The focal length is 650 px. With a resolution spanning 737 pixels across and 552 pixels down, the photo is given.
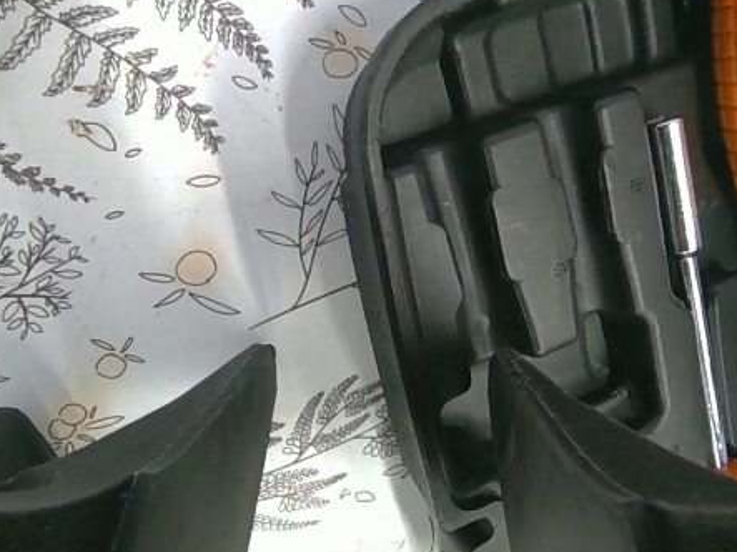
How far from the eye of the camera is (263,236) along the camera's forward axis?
0.481 ft

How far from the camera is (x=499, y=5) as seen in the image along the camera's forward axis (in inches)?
4.95

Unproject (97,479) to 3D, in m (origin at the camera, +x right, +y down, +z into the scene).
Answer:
(-0.032, 0.024, 0.077)

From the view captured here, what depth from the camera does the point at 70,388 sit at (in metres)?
0.14

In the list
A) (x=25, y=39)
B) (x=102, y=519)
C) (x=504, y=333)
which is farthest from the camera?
(x=504, y=333)

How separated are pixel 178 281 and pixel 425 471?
0.218 feet

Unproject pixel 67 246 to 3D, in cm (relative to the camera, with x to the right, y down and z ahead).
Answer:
(-6.1, -0.6, 13.3)

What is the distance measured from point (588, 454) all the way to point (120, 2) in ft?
0.39

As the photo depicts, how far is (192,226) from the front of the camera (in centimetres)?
14.1

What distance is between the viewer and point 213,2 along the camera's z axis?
0.443 ft

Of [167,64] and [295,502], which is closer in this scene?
[167,64]

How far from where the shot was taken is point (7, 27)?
124mm

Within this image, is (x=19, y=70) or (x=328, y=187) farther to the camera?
(x=328, y=187)

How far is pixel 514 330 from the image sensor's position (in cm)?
14.8

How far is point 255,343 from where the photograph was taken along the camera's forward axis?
15.0 centimetres

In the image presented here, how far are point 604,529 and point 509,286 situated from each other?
7.8cm

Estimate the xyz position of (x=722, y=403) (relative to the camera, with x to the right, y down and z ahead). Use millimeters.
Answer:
(96, 34, 169)

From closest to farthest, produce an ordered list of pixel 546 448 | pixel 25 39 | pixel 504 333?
1. pixel 546 448
2. pixel 25 39
3. pixel 504 333

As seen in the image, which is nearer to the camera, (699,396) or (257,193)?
(257,193)

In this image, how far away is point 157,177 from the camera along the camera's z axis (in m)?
0.14

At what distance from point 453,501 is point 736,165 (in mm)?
113

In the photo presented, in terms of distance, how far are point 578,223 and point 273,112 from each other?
7.3 cm
